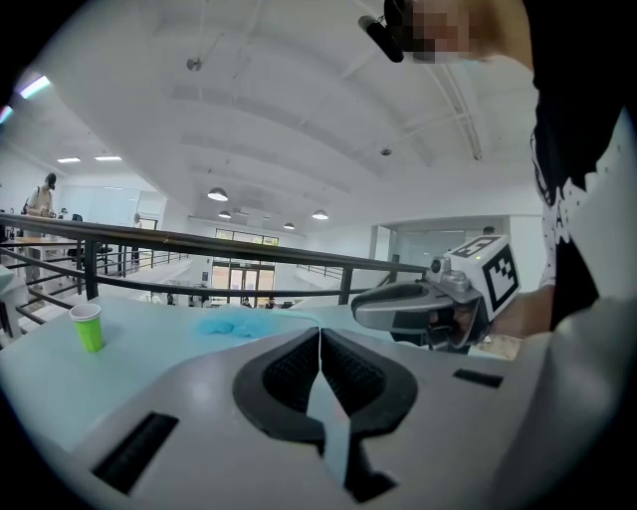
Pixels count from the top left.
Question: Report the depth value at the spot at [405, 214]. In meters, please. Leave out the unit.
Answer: 3.820

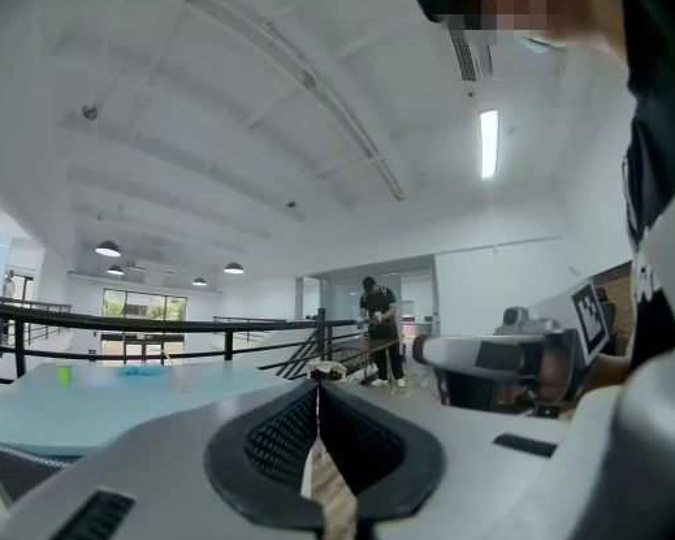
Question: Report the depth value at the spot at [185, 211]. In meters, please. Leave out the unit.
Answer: 4.070

